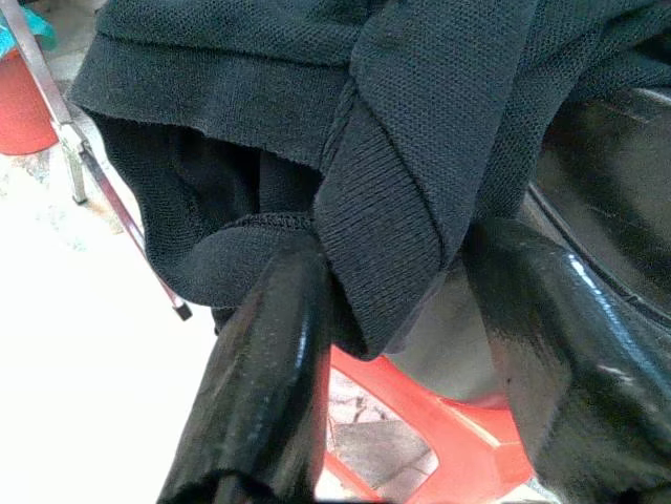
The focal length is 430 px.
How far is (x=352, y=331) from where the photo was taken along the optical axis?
3.43 inches

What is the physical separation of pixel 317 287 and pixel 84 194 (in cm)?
115.3

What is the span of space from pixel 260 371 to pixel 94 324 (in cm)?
92.7

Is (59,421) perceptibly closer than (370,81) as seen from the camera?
No

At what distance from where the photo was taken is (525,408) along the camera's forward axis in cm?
7.2

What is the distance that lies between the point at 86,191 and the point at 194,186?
1.110 metres

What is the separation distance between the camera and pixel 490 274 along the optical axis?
0.084m

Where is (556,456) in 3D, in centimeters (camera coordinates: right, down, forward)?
(3.3, 3.1, 6.4)

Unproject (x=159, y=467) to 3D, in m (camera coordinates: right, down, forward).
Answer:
(-0.291, 0.356, 0.692)

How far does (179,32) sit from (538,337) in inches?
3.86

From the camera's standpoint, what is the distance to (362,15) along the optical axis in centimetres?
8.9

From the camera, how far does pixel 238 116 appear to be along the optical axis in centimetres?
9.9

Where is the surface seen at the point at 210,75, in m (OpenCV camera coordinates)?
(-0.030, -0.041, 0.100)

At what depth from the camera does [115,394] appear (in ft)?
2.498

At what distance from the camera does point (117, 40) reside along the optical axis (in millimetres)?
105

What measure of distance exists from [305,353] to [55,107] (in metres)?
0.734

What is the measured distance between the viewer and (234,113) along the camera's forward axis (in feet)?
0.325

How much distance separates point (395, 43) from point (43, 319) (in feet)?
3.227

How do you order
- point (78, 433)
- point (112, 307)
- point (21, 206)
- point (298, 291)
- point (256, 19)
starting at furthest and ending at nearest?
point (21, 206) > point (112, 307) > point (78, 433) > point (256, 19) > point (298, 291)

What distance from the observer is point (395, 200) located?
0.080 m

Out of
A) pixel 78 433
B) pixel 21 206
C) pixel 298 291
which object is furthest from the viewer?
pixel 21 206

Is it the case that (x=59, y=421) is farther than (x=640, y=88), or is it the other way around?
(x=59, y=421)
